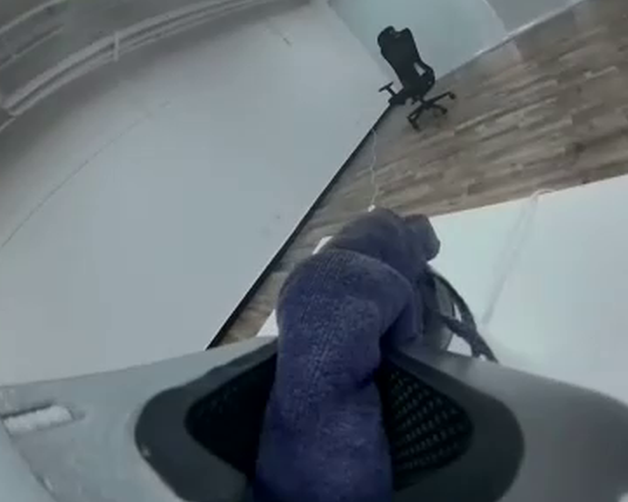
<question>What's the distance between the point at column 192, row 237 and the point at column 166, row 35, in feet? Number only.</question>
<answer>6.9</answer>
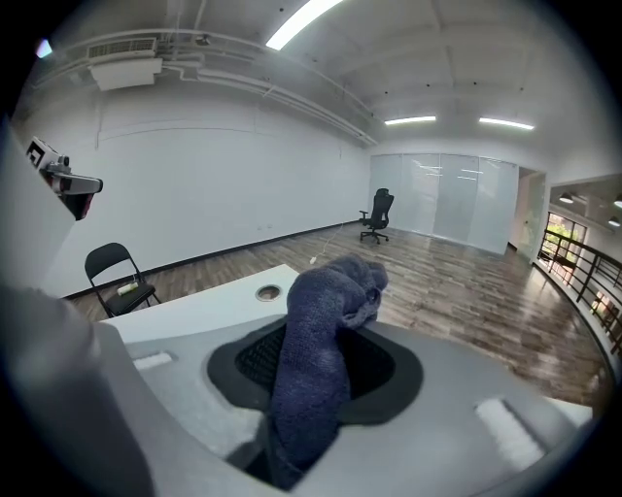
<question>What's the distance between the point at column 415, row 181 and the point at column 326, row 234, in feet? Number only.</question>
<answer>9.5</answer>
